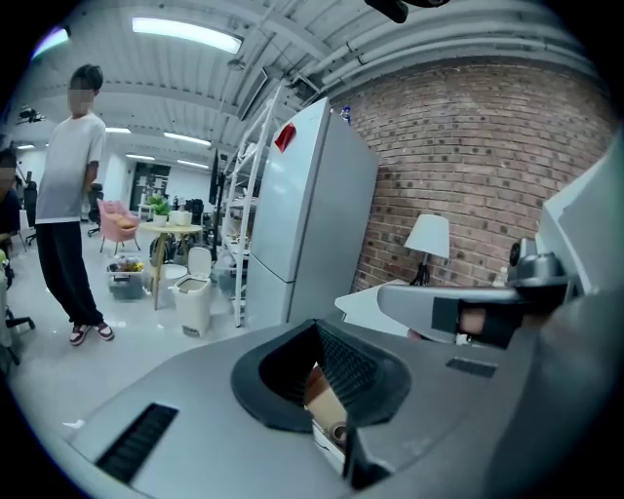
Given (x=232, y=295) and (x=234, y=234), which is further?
(x=234, y=234)

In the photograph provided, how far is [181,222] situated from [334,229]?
141.1cm

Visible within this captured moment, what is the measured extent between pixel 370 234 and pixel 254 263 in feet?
2.559

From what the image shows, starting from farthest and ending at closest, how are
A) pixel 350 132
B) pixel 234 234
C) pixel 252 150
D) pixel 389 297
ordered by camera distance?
pixel 234 234 > pixel 252 150 > pixel 350 132 > pixel 389 297

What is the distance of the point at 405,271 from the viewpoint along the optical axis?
2.552 feet

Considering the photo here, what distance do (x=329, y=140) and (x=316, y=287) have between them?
703mm

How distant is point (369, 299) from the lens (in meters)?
0.463

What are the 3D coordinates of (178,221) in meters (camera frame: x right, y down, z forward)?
(-1.266, -0.234, 1.098)

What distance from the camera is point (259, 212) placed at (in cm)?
86.3

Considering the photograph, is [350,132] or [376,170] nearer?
[350,132]

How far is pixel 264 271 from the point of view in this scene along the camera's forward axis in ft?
2.485

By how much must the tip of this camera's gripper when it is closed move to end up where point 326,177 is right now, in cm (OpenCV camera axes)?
(4.6, -35.3, 49.9)

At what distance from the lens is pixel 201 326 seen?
0.841 meters

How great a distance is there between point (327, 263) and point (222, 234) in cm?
171.3

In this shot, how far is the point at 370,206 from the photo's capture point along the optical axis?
0.896 metres

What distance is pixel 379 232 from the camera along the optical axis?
0.917 metres

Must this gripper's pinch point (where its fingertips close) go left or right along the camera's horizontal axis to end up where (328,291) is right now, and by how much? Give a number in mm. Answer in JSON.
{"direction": "right", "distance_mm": 74}

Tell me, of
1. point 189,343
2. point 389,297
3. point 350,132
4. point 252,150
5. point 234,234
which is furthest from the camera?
point 234,234

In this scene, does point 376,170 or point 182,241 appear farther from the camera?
point 182,241

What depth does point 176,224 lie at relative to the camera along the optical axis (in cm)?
109.0

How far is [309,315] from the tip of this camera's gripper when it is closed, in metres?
0.727

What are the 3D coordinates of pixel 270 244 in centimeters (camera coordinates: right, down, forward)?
(-21.6, -1.2, 72.5)

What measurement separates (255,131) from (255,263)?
4.624 ft

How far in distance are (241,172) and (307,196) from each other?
1414 millimetres

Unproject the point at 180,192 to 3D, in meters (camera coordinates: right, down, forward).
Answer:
(-3.932, -1.605, 3.365)

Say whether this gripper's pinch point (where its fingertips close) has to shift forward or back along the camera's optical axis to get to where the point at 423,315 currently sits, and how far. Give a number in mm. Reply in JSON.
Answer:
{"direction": "back", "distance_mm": 26}

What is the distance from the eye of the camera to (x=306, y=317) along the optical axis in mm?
751
